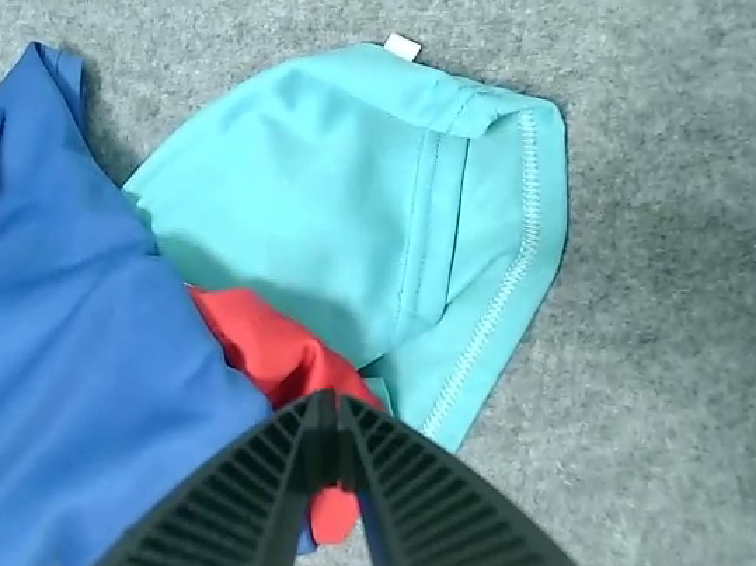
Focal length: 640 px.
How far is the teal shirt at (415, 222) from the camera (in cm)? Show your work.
Actual span: about 13.3 cm
Opposite edges: (224, 98), (539, 302)
Span in the image = sqrt((539 - 224)^2 + (302 - 98)^2) = 375 px
Distance from the camera = focal length * actual span / span in the image = 640 * 13.3 / 375 = 22.7 cm
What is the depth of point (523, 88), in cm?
22.1
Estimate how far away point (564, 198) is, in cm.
21.7
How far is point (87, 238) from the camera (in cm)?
21.8
